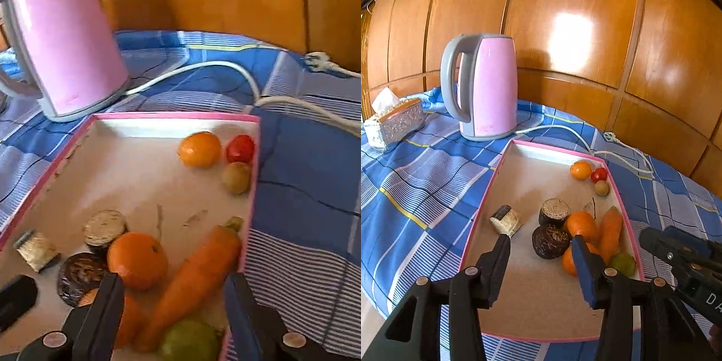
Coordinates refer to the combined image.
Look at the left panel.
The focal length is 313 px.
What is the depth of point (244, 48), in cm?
42.5
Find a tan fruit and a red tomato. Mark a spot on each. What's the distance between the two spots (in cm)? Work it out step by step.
Tan fruit: pixel (237, 176), depth: about 24.7 cm
Red tomato: pixel (239, 148), depth: about 26.1 cm
Offset across the image: about 2.6 cm
Depth offset = 26.1 - 24.7 = 1.4 cm
Straight-line distance = sqrt(offset across the image^2 + depth offset^2) = sqrt(2.6^2 + 1.4^2) = 3.0 cm
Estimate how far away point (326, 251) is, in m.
0.206
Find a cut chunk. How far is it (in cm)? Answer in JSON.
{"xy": [36, 249], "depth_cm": 21.6}
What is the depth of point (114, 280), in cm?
10.9
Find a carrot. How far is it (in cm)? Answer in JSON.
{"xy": [195, 279], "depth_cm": 18.1}
